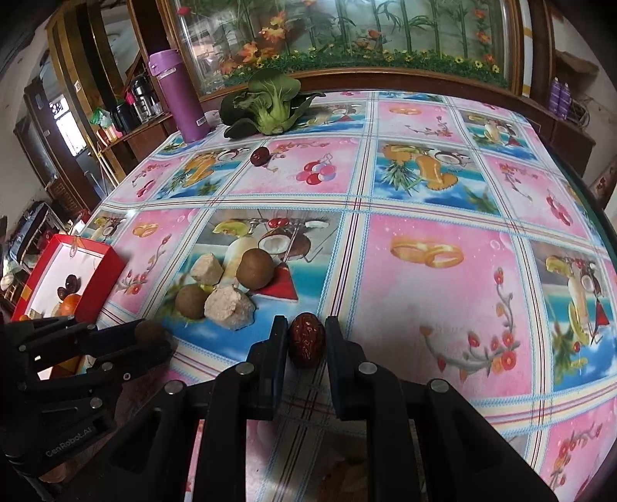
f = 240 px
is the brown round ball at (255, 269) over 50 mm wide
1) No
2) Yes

1

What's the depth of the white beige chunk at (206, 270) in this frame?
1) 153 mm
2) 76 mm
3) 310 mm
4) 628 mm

1

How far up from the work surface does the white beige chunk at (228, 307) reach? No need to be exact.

18 mm.

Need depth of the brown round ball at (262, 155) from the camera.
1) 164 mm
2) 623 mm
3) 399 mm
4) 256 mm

4

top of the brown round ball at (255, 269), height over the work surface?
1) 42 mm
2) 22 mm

2

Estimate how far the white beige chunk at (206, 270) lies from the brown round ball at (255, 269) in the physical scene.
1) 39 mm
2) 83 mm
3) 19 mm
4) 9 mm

1

